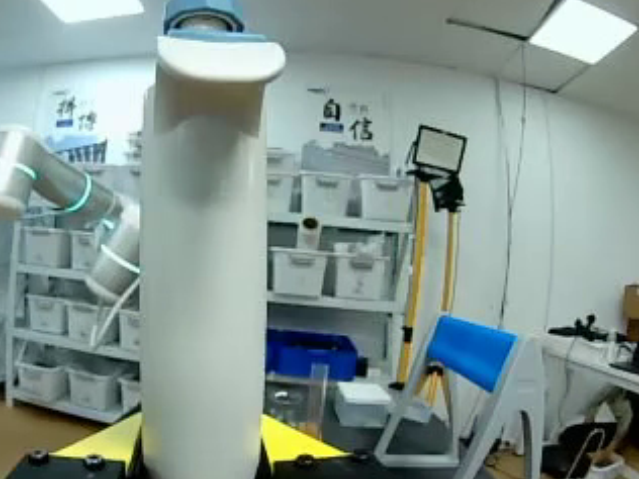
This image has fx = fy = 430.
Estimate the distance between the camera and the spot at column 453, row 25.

2.38 m.

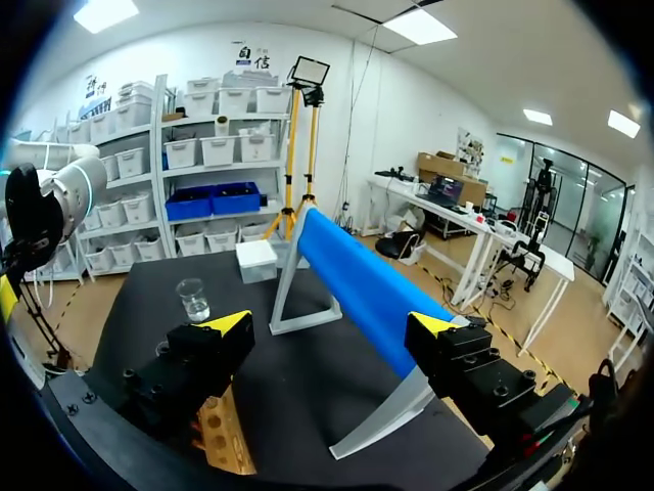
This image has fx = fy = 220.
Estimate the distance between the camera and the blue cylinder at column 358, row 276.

0.21 m.

